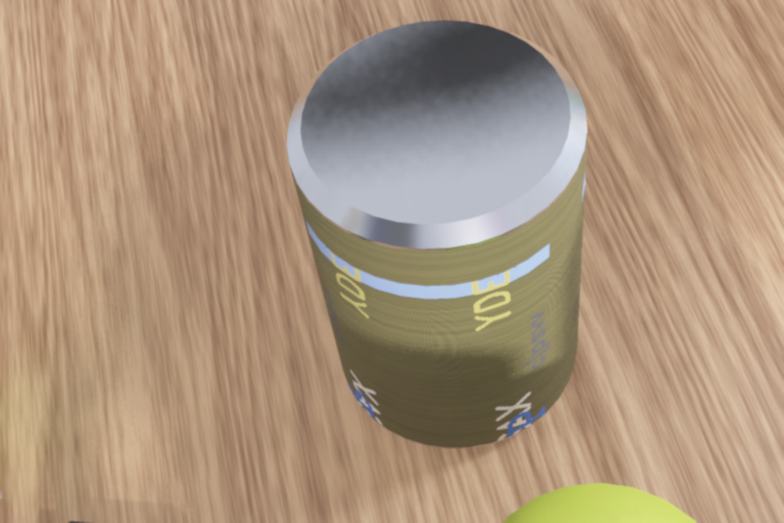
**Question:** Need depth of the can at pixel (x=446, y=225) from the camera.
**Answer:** 0.28 m

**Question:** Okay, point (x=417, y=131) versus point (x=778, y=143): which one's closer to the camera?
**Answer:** Point (x=417, y=131)

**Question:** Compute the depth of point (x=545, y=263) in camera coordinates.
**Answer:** 0.30 m

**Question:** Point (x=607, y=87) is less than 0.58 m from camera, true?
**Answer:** Yes

